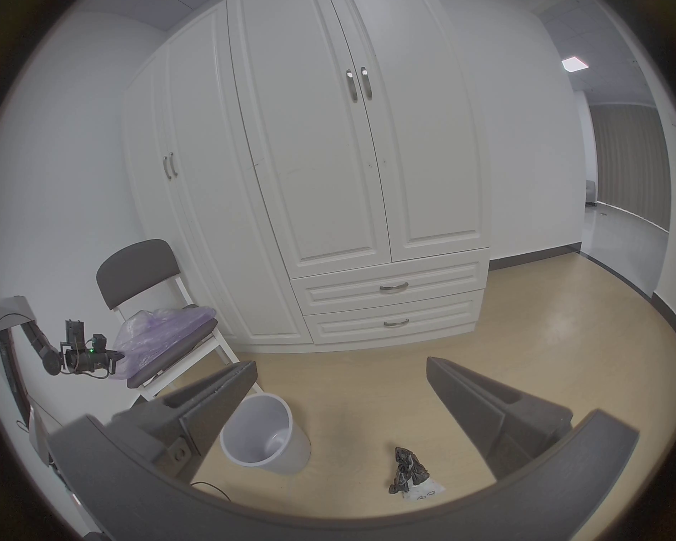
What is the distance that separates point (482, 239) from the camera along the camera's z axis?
577 millimetres

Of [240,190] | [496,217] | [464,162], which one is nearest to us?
[464,162]

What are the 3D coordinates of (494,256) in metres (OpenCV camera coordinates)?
(1.195, -0.110, 1.159)

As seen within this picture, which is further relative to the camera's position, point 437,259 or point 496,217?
point 496,217

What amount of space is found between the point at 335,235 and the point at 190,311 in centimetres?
60.1

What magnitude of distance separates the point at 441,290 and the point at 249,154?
0.873 m

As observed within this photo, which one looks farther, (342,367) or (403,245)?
(342,367)

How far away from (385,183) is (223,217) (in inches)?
23.86

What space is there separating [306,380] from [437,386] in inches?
33.31

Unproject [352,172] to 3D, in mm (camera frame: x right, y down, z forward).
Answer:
(47, -306, 538)

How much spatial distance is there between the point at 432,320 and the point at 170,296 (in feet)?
5.113

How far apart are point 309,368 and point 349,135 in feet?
3.177

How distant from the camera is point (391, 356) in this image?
0.798m

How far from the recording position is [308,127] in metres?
0.485

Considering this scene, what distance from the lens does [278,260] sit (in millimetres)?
694

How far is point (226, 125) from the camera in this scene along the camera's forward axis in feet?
1.591

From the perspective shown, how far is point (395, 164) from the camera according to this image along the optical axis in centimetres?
51.4

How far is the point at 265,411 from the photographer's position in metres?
0.504

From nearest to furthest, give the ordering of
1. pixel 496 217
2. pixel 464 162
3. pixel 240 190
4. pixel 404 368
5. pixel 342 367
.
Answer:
pixel 464 162, pixel 240 190, pixel 404 368, pixel 342 367, pixel 496 217

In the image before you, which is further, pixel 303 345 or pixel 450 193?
pixel 303 345

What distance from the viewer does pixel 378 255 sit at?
64.9cm

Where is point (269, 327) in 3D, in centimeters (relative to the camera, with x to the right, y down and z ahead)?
(-33.5, 27.8, 85.9)

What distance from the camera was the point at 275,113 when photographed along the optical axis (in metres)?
0.466
